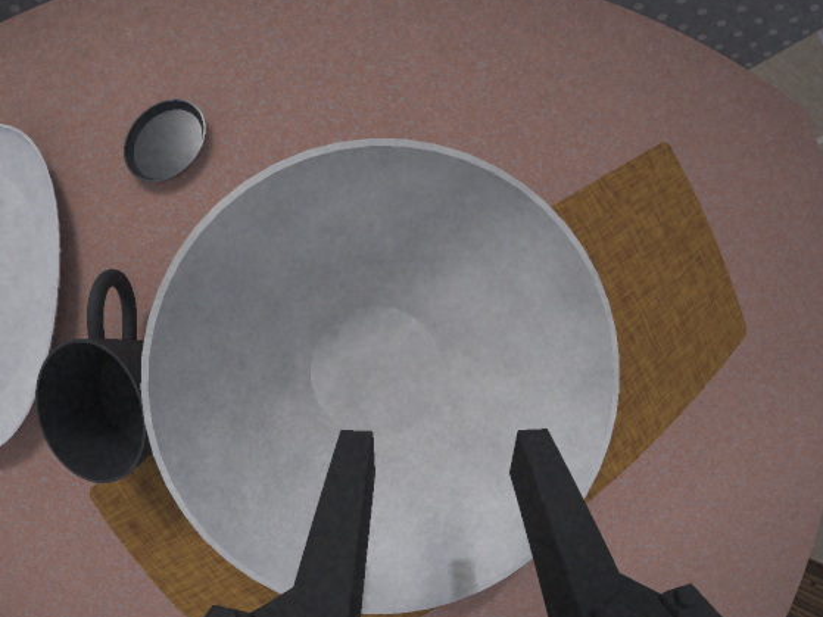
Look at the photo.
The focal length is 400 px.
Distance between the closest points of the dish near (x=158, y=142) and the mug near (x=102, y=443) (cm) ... 6.8
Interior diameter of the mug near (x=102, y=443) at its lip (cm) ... 7.3
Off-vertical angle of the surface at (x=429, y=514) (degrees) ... 37
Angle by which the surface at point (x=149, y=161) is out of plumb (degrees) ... 90
